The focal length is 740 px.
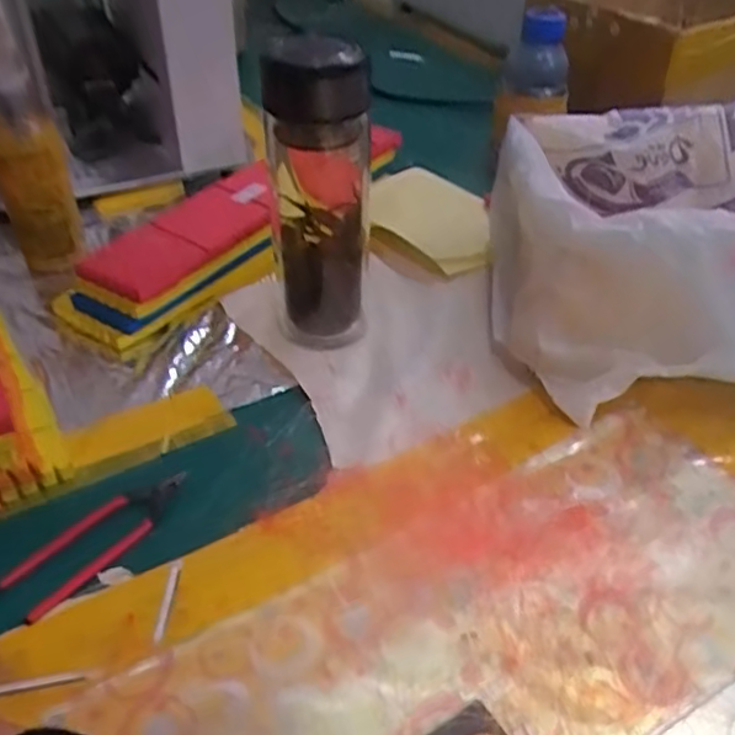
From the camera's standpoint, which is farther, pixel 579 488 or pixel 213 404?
pixel 213 404

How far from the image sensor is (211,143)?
2.633ft

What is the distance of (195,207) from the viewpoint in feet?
2.321

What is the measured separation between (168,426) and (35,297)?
271mm

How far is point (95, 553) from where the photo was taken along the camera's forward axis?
1.400 ft

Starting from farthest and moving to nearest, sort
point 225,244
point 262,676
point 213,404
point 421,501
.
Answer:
1. point 225,244
2. point 213,404
3. point 421,501
4. point 262,676

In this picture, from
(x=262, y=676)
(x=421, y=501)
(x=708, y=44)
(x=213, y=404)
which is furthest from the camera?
(x=708, y=44)

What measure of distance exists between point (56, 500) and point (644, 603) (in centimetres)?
35.8

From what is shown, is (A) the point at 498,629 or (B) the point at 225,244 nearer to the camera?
(A) the point at 498,629

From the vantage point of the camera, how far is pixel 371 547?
419 millimetres

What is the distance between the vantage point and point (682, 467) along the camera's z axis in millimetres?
477

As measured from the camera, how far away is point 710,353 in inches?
18.45

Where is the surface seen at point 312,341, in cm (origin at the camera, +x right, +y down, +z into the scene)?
(-4.5, -2.0, 60.4)

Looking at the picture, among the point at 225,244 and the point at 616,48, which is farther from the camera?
the point at 616,48

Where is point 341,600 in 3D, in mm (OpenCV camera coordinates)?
(-14, 126, 396)

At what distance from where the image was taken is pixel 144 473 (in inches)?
18.78

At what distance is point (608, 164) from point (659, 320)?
0.213 meters

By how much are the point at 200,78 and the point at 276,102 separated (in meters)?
0.141

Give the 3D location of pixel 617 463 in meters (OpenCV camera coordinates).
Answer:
(0.164, 0.063, 0.480)

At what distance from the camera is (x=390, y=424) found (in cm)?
49.9

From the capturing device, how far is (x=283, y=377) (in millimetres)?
558

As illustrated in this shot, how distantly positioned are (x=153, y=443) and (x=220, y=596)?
0.146 meters

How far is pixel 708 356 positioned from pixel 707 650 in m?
0.187
